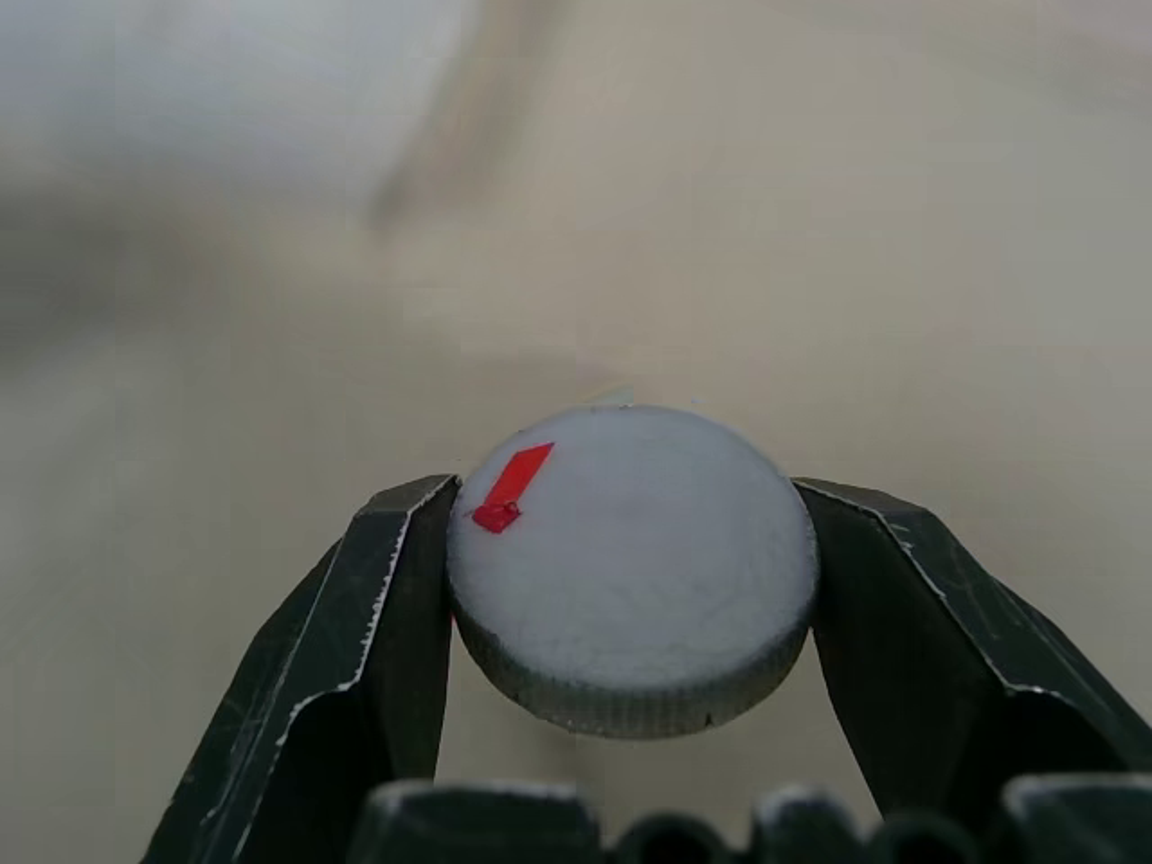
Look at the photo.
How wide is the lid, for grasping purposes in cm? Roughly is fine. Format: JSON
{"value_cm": 4}
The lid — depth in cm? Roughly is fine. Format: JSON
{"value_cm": 8}
